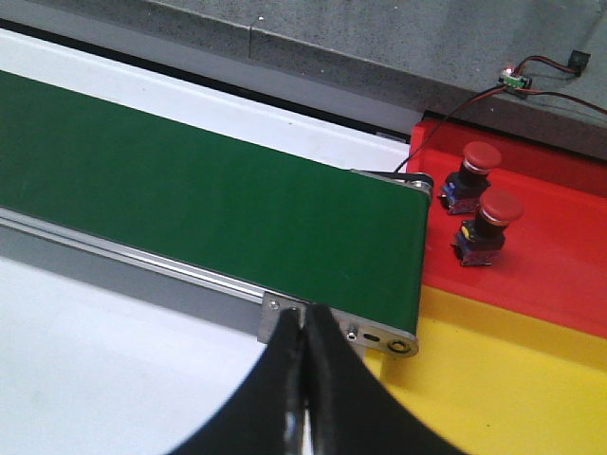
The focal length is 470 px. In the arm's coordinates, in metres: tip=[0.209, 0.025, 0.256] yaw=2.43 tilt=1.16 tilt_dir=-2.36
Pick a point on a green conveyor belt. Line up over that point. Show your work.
Green conveyor belt: pixel (302, 227)
Spot straight below the gripper: below the image
Error right in the image ≈ 0.022 m
Error up in the image ≈ 0.200 m
Image right, in the arm's axes = (cos(yaw), sin(yaw)) = (cos(2.43), sin(2.43)) = (-0.757, 0.653)
Image up, in the arm's axes = (-sin(yaw), cos(yaw)) = (-0.653, -0.757)
Move = error right × image right + error up × image up = 0.022 × (-0.757, 0.653) + 0.200 × (-0.653, -0.757) = (-0.147, -0.137) m
Goal = tip + move = (0.209, 0.025) + (-0.147, -0.137) = (0.062, -0.112) m
Distance to move = √((-0.147)² + (-0.137)²) = 0.201 m
Lined up already (within 0.02 m)? 0.201 ≥ 0.02, so no
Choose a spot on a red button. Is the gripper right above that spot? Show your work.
Red button: pixel (500, 206)
Spot straight below the gripper: below the image
Error right in the image ≈ 0.197 m
Error up in the image ≈ 0.239 m
Image right, in the arm's axes = (cos(yaw), sin(yaw)) = (cos(2.43), sin(2.43)) = (-0.757, 0.653)
Image up, in the arm's axes = (-sin(yaw), cos(yaw)) = (-0.653, -0.757)
Move = error right × image right + error up × image up = 0.197 × (-0.757, 0.653) + 0.239 × (-0.653, -0.757) = (-0.305, -0.052) m
Goal = tip + move = (0.209, 0.025) + (-0.305, -0.052) = (-0.096, -0.027) m
Distance to move = √((-0.305)² + (-0.052)²) = 0.309 m
Lined up (within 0.02 m)? 0.309 ≥ 0.02, so no
